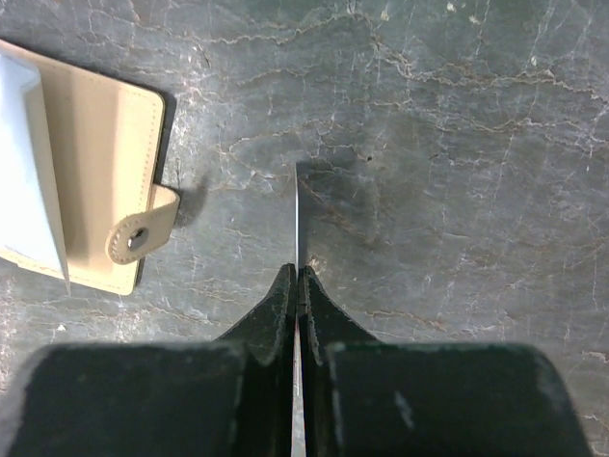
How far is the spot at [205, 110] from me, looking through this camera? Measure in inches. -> 6.5in
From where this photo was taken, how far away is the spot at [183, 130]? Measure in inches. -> 6.7in
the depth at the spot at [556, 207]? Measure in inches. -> 6.9in
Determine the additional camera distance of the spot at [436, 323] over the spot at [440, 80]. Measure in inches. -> 1.6in
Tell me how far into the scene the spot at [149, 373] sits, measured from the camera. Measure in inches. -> 1.3in
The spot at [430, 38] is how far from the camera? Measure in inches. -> 6.0in
